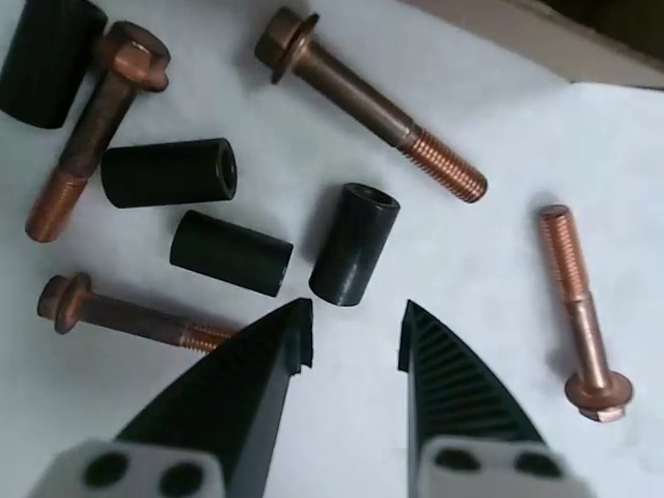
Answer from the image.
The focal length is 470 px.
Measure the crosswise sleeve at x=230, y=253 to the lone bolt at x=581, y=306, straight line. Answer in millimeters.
111 mm

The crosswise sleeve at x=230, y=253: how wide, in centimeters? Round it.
Somewhere near 2 cm.

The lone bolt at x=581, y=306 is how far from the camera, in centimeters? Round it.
It's about 15 cm away.

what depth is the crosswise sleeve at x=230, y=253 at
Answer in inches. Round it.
Roughly 6 in.

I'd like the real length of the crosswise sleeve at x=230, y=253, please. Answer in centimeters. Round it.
It measures roughly 3 cm.

